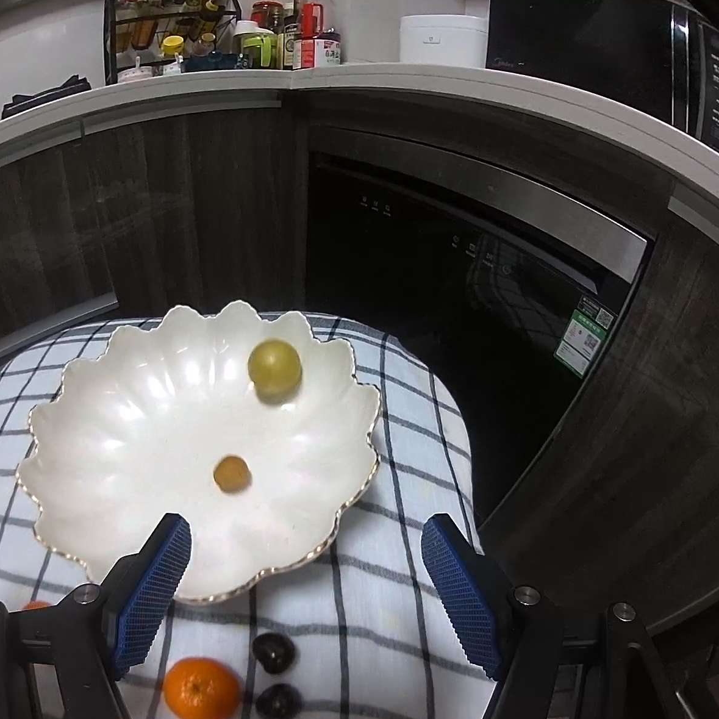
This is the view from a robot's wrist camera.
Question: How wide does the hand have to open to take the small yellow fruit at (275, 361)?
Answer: about 4.7 cm

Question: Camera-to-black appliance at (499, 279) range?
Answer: about 38.8 cm

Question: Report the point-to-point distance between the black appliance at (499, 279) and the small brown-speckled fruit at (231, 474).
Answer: about 37.1 cm

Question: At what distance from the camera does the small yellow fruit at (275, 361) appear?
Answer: about 32.6 cm

